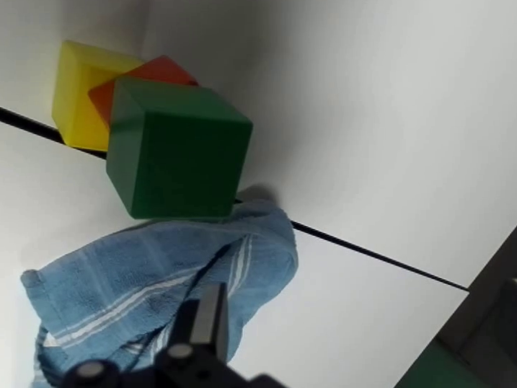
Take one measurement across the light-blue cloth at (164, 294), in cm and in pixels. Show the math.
Actual span ~ 23.3 cm
Endpoints: (35, 366), (290, 225)
Span in pixels = sqrt((290 - 35)**2 + (366 - 225)**2) = 291 px
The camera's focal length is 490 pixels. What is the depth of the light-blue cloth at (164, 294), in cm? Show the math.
Distance from the camera = focal length * actual span / span in pixels = 490 * 23.3 / 291 = 39.2 cm
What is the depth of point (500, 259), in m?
1.464
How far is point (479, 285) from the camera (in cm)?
149.2
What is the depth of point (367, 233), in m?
0.537
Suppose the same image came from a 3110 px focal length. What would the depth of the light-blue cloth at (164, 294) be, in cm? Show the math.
Distance from the camera = focal length * actual span / span in pixels = 3110 * 23.3 / 291 = 249.0 cm
